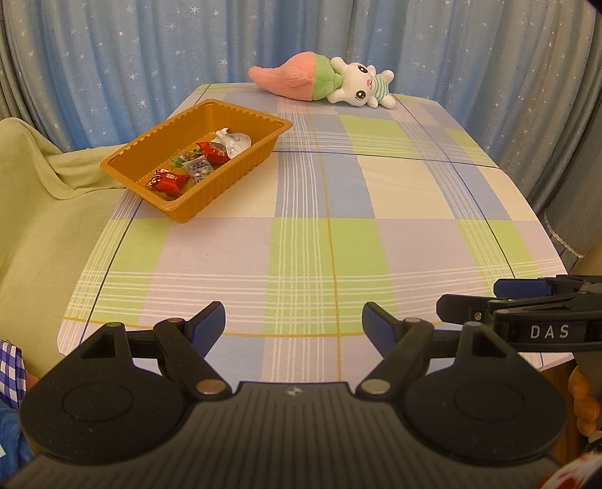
From the lens, the plush rabbit at pixel x=362, y=88 is about 63 cm away.
From the lens, the plaid tablecloth at pixel x=376, y=196 is about 44 cm away.
From the lens, the point at x=353, y=184 is about 46 cm away.
From the lens, the point at x=109, y=111 is about 89 cm away.
From the lens, the point at x=188, y=310 is about 30 cm away.
From the lens, the point at x=293, y=352 is about 27 cm away.
